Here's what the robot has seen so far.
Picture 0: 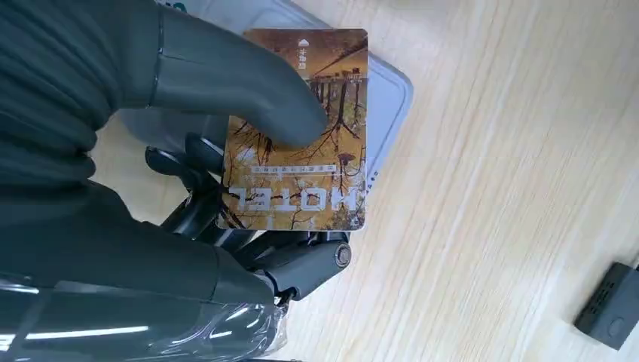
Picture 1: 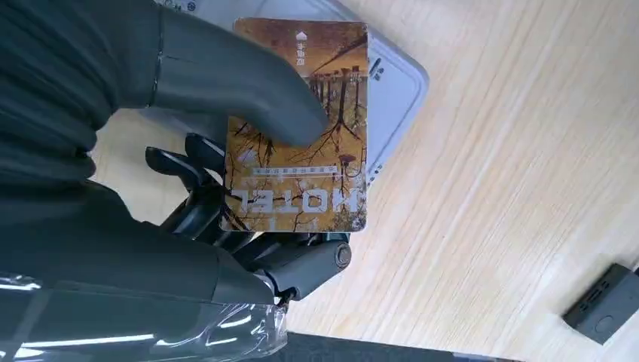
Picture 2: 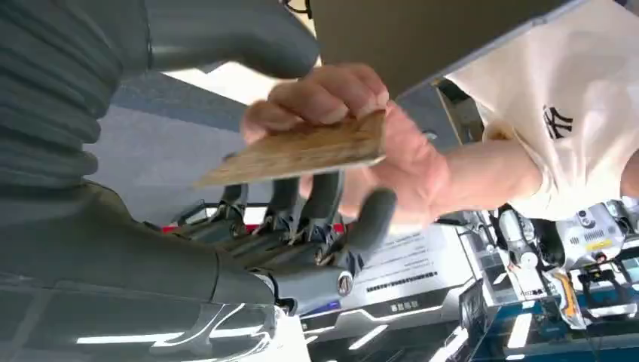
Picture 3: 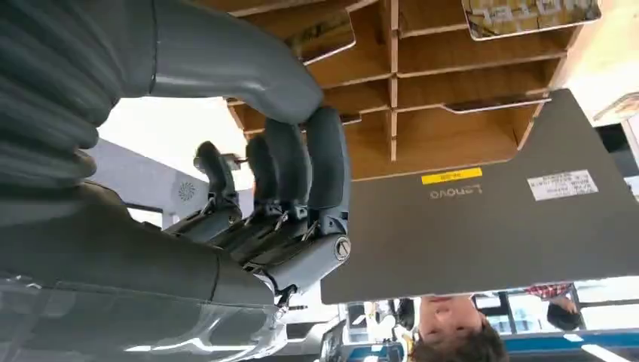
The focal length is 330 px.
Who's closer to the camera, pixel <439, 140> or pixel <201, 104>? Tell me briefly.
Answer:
Pixel <439, 140> is nearer the lens.
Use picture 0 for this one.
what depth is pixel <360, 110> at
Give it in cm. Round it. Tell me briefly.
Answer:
It's 12 centimeters away.
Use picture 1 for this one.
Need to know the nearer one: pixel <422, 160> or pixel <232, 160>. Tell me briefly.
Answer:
Pixel <232, 160> is the nearer one.
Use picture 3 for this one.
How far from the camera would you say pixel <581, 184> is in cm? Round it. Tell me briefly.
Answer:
Roughly 38 centimeters.
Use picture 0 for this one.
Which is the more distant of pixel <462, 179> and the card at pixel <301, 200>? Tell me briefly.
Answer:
Pixel <462, 179> is the farther one.
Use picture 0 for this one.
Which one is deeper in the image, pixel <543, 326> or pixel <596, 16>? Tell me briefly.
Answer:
Probably pixel <543, 326>.
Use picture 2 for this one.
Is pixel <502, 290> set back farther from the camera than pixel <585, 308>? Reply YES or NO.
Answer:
YES.
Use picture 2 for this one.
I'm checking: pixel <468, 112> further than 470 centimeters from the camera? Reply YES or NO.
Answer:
NO.
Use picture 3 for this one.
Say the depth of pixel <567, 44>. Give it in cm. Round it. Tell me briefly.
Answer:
I'd say 19 centimeters.
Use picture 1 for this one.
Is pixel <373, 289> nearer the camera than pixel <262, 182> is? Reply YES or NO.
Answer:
NO.
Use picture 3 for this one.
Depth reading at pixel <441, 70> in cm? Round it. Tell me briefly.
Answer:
I'd say 19 centimeters.
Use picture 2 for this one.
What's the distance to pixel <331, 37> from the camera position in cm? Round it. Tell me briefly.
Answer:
Maybe 26 centimeters.
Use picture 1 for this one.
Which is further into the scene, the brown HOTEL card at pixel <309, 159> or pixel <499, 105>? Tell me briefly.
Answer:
Pixel <499, 105>.
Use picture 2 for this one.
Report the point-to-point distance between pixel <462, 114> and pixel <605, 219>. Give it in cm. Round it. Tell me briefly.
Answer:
Close to 171 centimeters.
